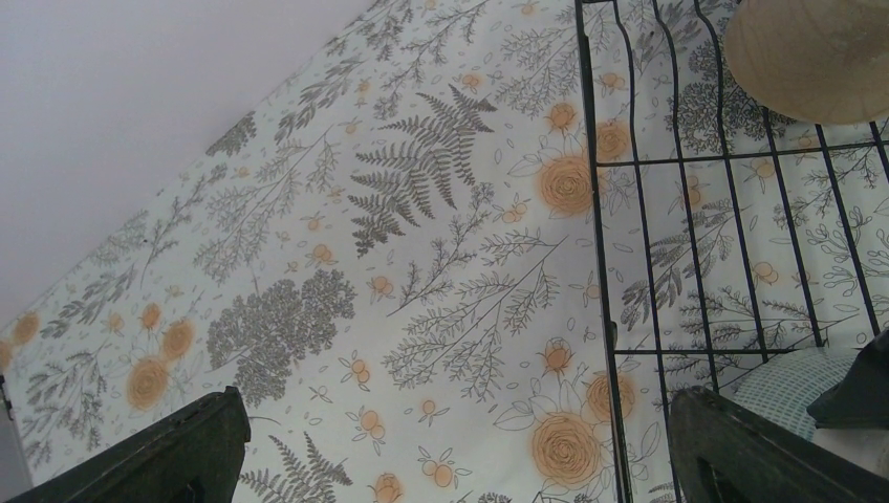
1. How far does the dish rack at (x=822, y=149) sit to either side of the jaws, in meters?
Right 0.230 m.
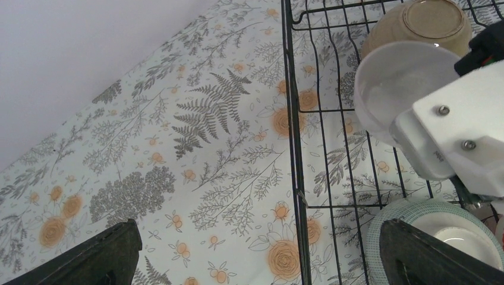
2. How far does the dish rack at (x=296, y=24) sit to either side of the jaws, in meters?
Right 0.063 m.
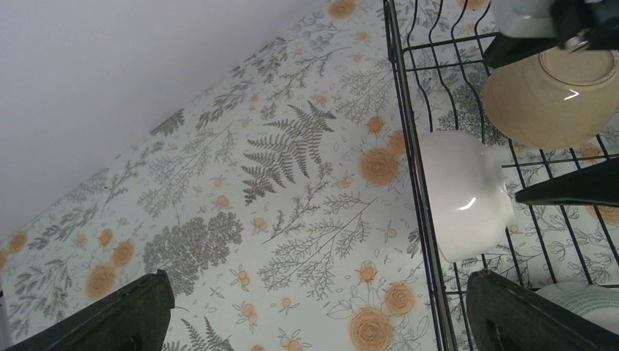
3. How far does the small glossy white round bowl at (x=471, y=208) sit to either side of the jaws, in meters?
Right 0.104 m.
